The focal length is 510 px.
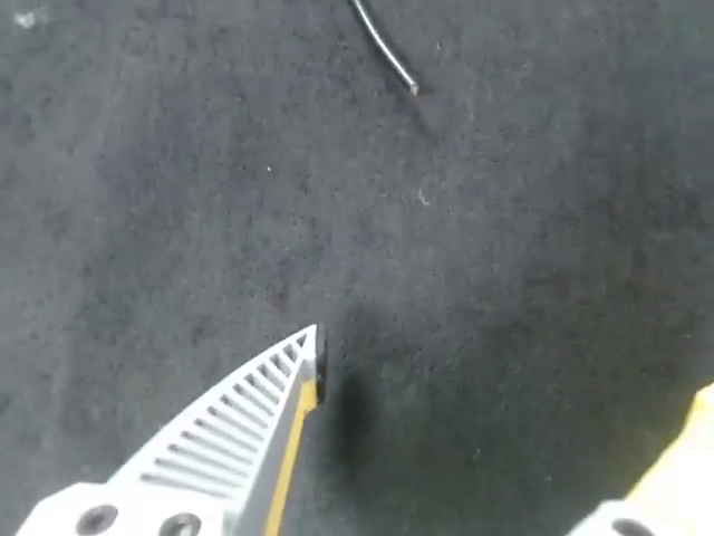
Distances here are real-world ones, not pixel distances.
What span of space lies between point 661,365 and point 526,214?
0.055 m

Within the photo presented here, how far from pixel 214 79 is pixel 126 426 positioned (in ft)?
0.330

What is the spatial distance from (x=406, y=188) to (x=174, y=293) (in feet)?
0.236

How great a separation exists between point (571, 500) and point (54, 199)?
16.4cm

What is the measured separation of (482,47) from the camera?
0.153 m

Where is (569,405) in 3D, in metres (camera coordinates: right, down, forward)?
(0.061, 0.039, 0.138)

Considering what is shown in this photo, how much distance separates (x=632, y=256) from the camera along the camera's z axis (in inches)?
5.67

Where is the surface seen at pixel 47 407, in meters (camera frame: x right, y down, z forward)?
(-0.080, 0.039, 0.137)

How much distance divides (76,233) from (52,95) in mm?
43

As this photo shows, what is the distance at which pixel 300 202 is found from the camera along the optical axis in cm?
14.6

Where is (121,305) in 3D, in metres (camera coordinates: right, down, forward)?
(-0.062, 0.012, 0.141)

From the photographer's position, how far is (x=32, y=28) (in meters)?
0.153

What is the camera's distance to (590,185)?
14.7 centimetres

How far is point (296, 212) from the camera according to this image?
0.477ft

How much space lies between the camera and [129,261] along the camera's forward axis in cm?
14.3

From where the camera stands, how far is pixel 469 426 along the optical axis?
13.7 cm

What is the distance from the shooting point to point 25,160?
0.482ft

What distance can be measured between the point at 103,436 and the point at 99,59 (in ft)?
0.354
